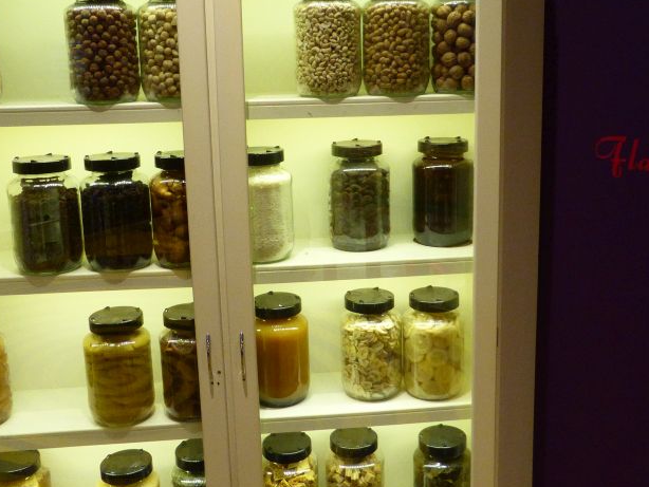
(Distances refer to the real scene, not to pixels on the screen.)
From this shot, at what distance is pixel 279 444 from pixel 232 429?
0.14 m

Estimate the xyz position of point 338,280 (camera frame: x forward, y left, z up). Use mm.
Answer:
(1506, -30, -73)

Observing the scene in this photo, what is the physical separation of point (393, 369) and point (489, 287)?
0.26m

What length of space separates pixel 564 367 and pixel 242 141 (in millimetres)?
920

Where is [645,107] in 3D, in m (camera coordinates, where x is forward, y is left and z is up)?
(1.55, -0.69, 0.29)

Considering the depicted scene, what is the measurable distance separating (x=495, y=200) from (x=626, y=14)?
0.52 meters

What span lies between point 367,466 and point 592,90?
919 millimetres

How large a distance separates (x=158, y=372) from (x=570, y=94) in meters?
1.05

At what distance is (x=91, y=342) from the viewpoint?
1.49 m

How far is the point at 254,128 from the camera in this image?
4.76 feet

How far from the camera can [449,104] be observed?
1375 millimetres

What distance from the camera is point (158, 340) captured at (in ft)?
5.19

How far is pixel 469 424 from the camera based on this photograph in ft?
5.25

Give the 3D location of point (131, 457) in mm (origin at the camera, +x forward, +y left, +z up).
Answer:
(1561, 386, -429)

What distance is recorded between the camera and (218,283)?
4.56 ft

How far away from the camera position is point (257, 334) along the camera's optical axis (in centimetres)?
147

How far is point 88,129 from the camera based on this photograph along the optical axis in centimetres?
149

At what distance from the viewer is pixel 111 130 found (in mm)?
1503
